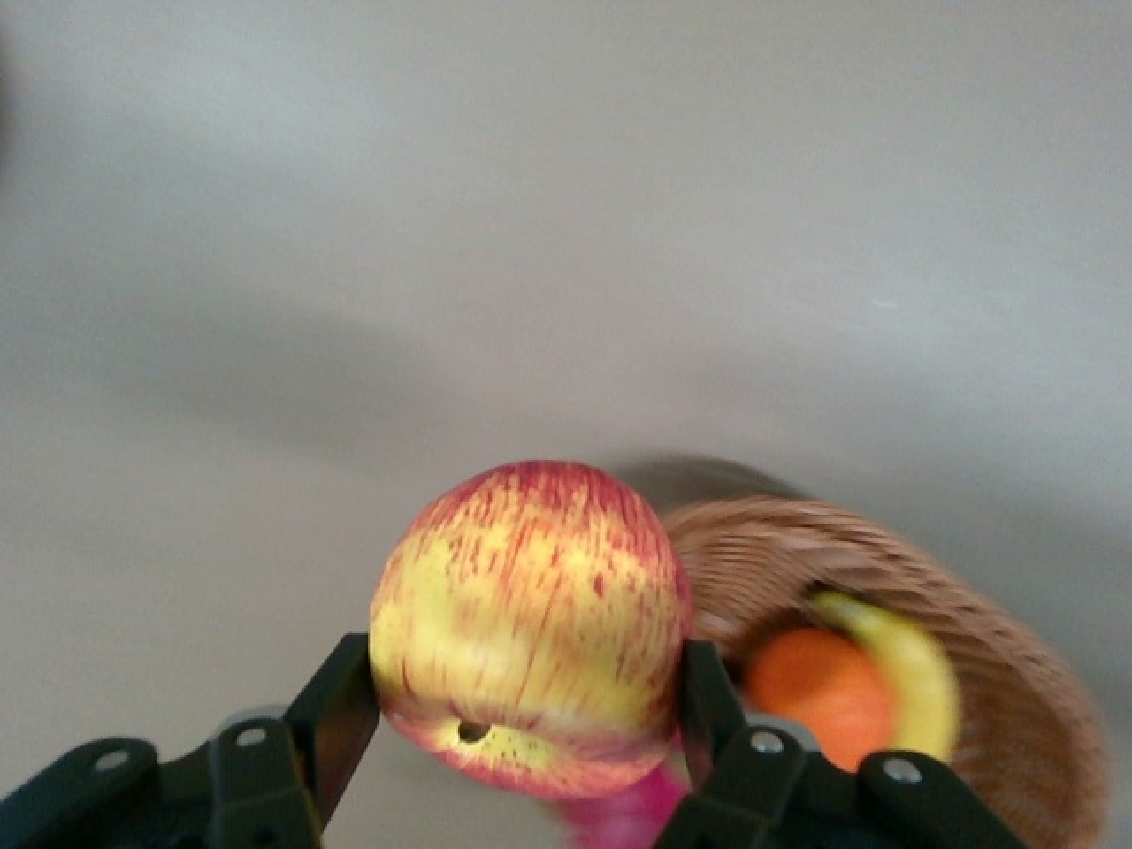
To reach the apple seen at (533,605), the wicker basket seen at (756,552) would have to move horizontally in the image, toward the left.
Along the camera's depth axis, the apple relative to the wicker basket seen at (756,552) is closer.
